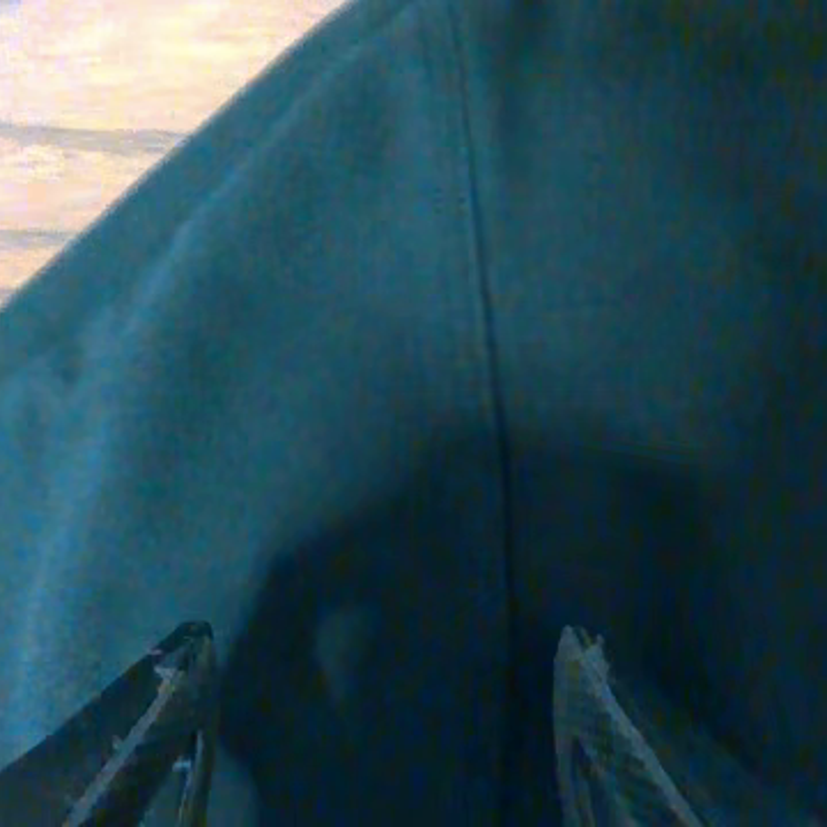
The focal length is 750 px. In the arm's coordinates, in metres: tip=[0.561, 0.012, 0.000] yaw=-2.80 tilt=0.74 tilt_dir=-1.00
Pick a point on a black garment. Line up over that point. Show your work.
Black garment: pixel (591, 325)
Spot straight below the gripper: (405, 678)
Gap right in the image ≈ 0.029 m
Gap up in the image ≈ 0.051 m
Image right, in the arm's axes = (cos(yaw), sin(yaw)) = (cos(-2.80), sin(-2.80)) = (-0.942, -0.335)
Image up, in the arm's axes = (-sin(yaw), cos(yaw)) = (0.335, -0.942)
Move = gap right * image right + gap up * image up = 0.029 * (-0.942, -0.335) + 0.051 * (0.335, -0.942) = (-0.010, -0.058) m
Goal = tip + move = (0.561, 0.012) + (-0.010, -0.058) = (0.551, -0.046) m
Distance to move = sqrt((-0.010)^2 + (-0.058)^2) = 0.059 m
Lined up before moving (within 0.02 m)? 0.059 >= 0.02, so no
